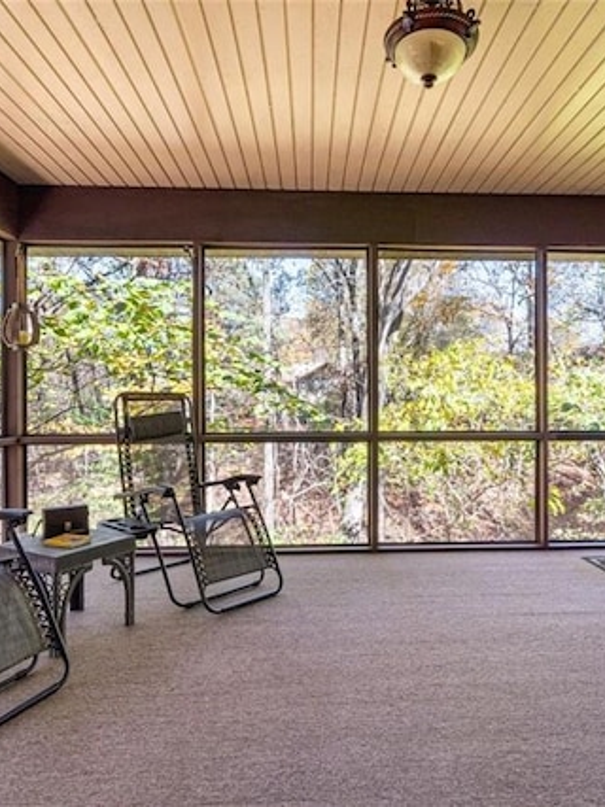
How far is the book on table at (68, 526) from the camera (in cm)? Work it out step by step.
Opposite edges: (42, 527), (89, 527)
Physical size ≈ 23.9 cm
Apparent size = 89 − 42 = 47 px
Focal length ≈ 590 px
Distance from the camera = focal length × physical size ÷ apparent size = 590 × 23.9 ÷ 47 = 300.0 cm
